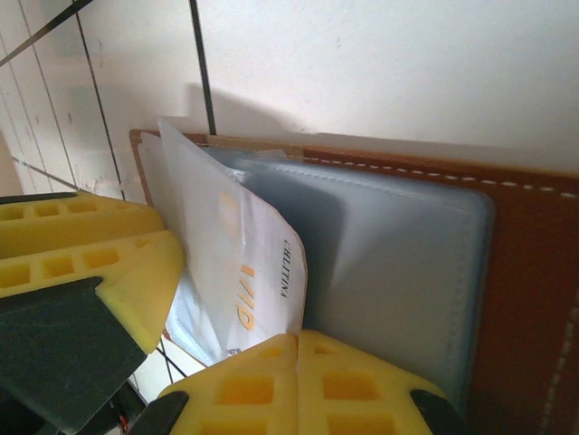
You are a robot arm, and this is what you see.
The side-to-side move that centers the gripper on the white credit card at (236, 246) is 0.7 in to the left.
According to the wrist camera, the white credit card at (236, 246) sits relative to the claw's center line at 0.8 in up.
The approach-axis offset between the TCP and the white credit card at (236, 246) is 0.7 in.
